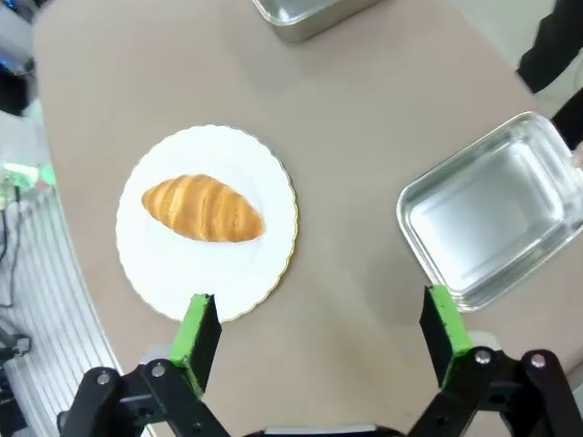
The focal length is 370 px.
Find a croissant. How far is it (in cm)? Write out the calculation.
Pixel: (199, 208)
Edge pixels: (202, 174), (202, 240)
Size in the image = 240 - 174 = 66 px
True size ≈ 7.0 cm
Distance = focal length * true size / size in the image = 370 * 7.0 / 66 = 39.2 cm
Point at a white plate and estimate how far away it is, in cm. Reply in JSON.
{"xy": [169, 266], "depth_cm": 40.7}
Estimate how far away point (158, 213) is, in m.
0.391
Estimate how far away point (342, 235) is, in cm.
38.1
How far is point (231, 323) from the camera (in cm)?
38.6
